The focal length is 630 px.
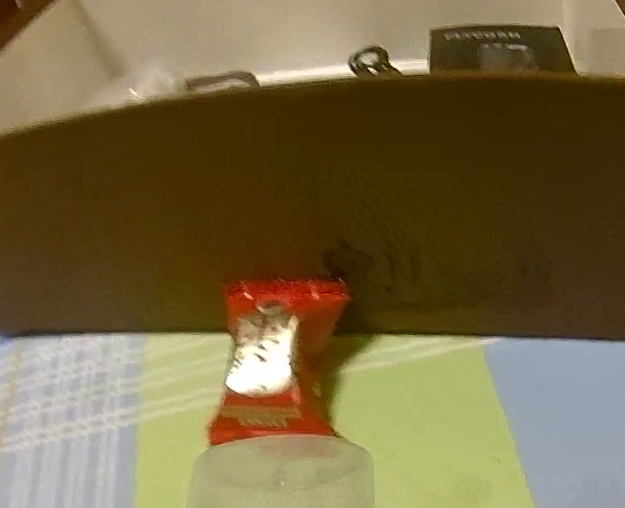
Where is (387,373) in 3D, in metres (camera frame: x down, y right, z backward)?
(0.047, 0.030, -0.249)

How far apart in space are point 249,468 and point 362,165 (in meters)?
0.107

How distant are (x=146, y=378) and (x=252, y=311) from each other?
2.67 inches

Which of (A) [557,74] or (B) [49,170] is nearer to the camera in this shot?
(A) [557,74]

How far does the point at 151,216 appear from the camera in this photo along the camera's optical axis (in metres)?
0.237

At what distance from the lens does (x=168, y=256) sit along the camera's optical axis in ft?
0.826

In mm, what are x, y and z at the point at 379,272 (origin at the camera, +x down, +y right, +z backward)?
(6, 25, -238)

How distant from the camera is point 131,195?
23.1 cm

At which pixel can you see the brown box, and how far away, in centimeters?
(274, 200), 22.2 centimeters

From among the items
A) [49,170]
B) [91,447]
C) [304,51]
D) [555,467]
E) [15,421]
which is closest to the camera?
[555,467]

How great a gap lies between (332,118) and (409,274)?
2.80 inches

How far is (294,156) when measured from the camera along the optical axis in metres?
0.207

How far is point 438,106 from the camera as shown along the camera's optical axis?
0.183 metres

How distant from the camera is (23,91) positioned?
14.78 inches

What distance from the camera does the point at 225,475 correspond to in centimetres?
13.5

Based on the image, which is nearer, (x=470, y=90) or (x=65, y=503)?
(x=470, y=90)

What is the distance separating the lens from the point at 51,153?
0.723ft

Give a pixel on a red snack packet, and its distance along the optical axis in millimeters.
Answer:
(274, 363), 227 millimeters

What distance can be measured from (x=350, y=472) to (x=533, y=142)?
0.371 feet
